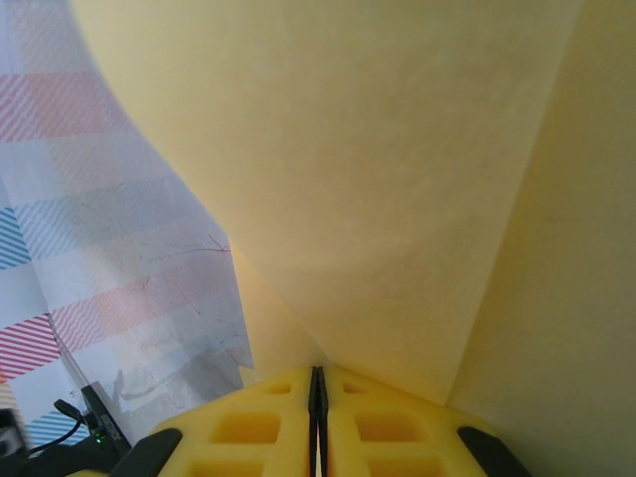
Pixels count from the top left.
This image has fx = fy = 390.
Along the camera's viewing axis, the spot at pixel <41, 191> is 0.31 m out.
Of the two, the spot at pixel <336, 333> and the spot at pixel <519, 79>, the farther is the spot at pixel <336, 333>.
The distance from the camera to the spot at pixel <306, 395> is 0.08 m.
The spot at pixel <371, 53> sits 0.06 m from the camera.
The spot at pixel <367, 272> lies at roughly 0.07 m from the camera.
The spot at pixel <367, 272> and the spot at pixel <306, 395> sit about 0.03 m from each other.
